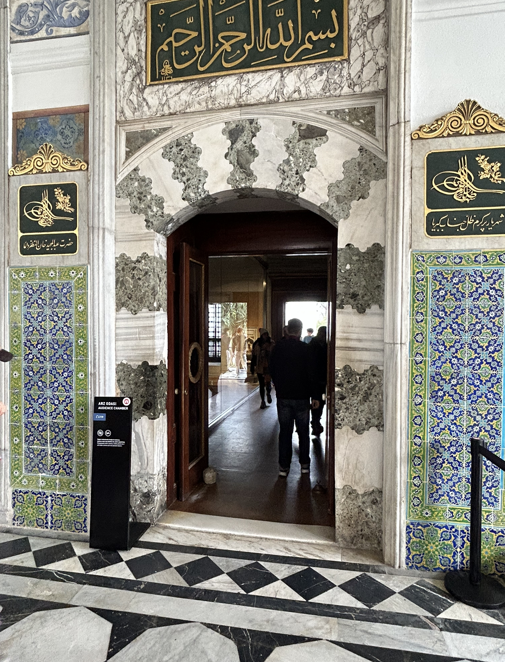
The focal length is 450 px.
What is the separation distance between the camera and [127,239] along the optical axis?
3.29 metres

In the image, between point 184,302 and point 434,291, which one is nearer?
point 434,291

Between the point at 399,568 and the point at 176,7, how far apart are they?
4.03 m

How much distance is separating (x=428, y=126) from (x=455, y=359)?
143cm

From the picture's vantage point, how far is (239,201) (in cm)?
396

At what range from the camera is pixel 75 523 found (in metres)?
3.28

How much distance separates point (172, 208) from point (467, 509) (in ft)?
9.00

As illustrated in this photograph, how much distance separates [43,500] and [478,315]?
10.7 ft

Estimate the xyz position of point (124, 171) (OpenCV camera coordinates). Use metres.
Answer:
(-0.93, -1.16, 3.26)

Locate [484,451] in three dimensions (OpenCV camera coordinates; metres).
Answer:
(1.29, 0.67, 2.50)

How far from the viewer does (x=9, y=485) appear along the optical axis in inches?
134

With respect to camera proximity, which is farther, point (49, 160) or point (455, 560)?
point (49, 160)

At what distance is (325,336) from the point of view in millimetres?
5254

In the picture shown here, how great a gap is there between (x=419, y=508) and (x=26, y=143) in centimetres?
373

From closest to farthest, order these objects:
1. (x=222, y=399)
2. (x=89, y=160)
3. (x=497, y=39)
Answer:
(x=497, y=39) → (x=89, y=160) → (x=222, y=399)

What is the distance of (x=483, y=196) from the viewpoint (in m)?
2.67

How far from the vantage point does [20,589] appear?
2576 millimetres

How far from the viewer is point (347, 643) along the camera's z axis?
6.98 ft

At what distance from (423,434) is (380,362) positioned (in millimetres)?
511

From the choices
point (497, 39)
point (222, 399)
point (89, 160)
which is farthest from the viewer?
point (222, 399)

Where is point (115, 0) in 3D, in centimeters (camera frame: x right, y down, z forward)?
(-98, -237, 322)

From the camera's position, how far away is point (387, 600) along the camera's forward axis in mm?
2457

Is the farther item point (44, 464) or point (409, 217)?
point (44, 464)
